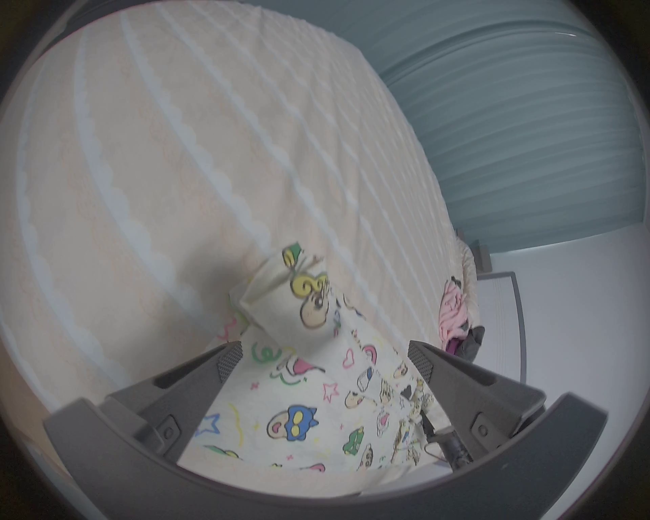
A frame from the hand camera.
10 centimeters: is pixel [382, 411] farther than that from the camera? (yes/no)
Yes.

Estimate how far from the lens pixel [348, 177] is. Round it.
26 centimeters.

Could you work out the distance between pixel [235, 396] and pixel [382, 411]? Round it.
24 centimeters.

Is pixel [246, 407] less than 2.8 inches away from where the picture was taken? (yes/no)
No.

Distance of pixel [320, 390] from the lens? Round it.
15 centimeters.

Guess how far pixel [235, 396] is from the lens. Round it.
10 centimeters.

